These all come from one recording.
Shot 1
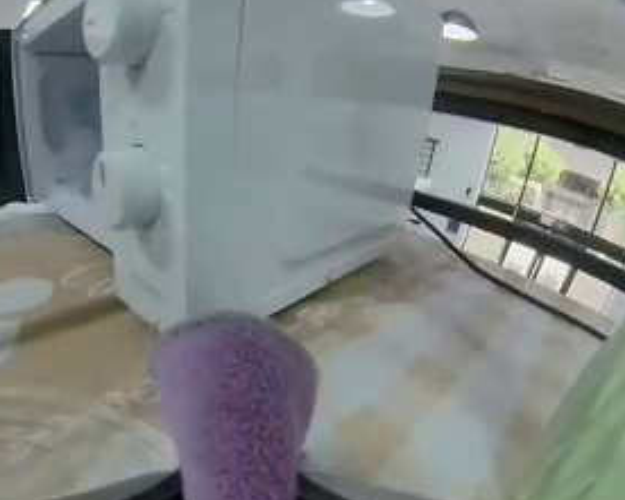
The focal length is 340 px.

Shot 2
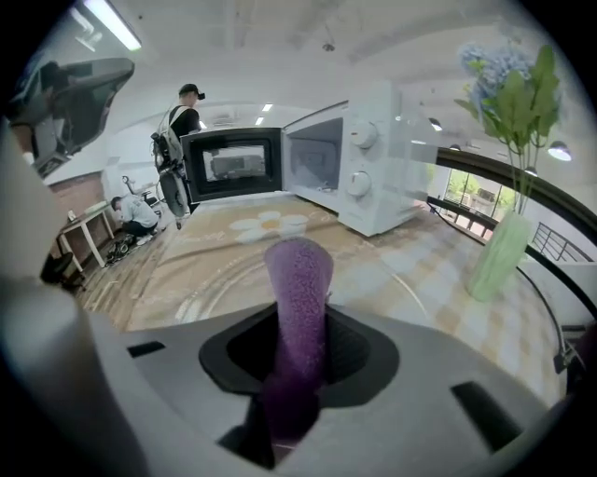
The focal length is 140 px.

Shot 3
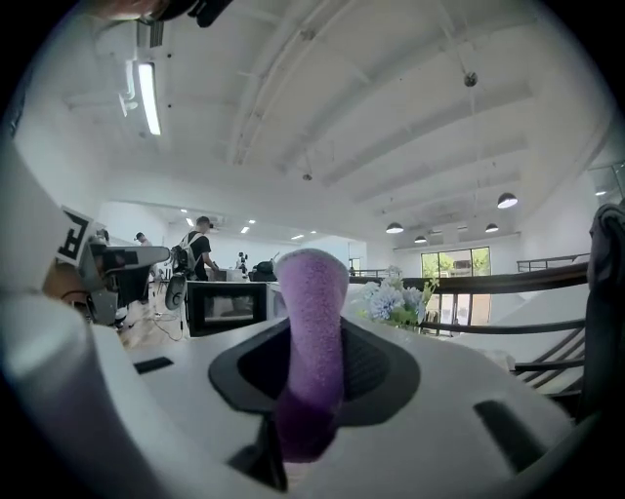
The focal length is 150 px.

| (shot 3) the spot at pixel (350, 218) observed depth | 5032 mm |
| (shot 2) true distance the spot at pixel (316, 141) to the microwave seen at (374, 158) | 409 mm |
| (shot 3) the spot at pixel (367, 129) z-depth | 2332 mm |
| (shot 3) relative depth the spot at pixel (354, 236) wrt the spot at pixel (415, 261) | -901 mm |
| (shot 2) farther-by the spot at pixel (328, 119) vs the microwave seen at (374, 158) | 83 mm |
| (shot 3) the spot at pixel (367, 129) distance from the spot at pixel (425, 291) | 3269 mm |
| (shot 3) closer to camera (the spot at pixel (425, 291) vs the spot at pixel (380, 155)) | The spot at pixel (425, 291) |
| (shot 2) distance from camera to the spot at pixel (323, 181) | 580 mm |
